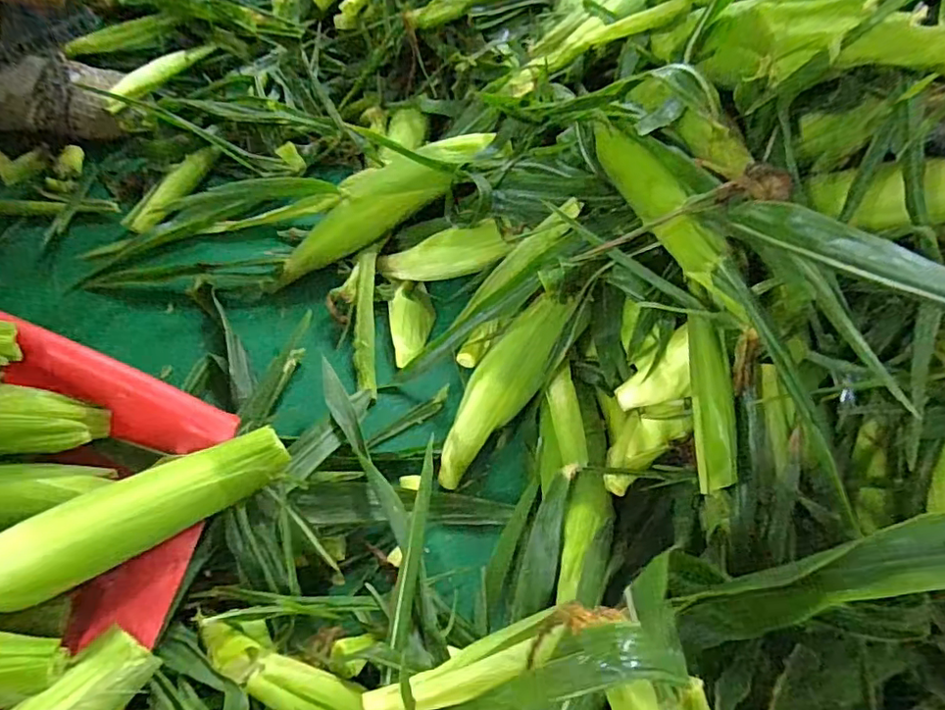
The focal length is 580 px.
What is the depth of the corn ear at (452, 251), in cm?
61.9
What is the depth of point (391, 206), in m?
0.598
